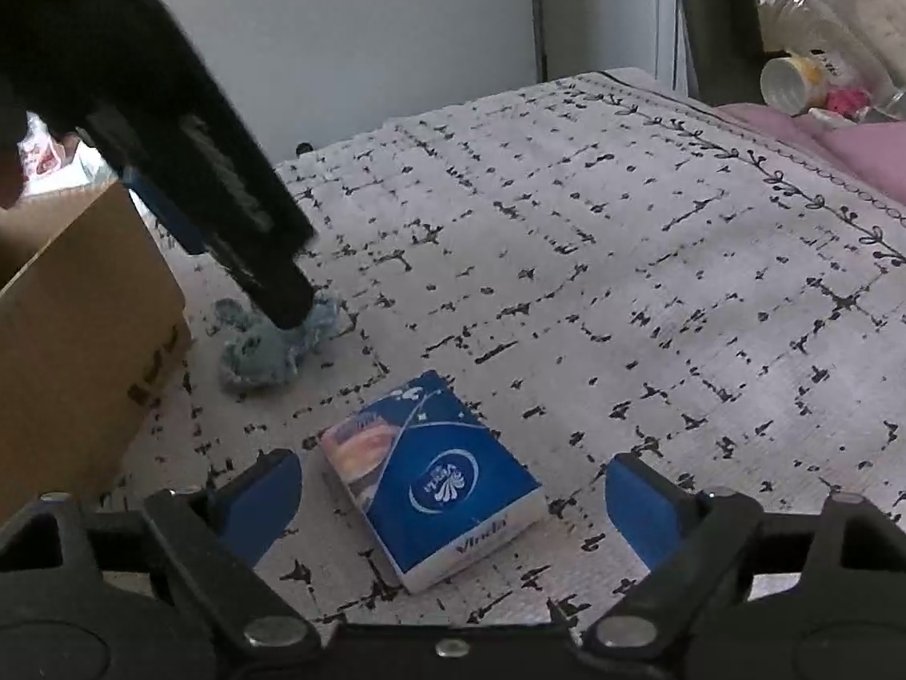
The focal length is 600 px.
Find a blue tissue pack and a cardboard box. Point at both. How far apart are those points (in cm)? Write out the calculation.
Blue tissue pack: pixel (442, 494), depth ≈ 18.2 cm
Cardboard box: pixel (42, 397), depth ≈ 18.6 cm
Gap across the image ≈ 15.4 cm
Depth gap = 18.6 - 18.2 = 0.4 cm
Total distance = sqrt(gap across the image^2 + depth gap^2) = sqrt(15.4^2 + 0.4^2) = 15.4 cm
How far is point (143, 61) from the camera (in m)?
0.098
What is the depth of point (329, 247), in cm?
34.7
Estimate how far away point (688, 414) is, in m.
0.215
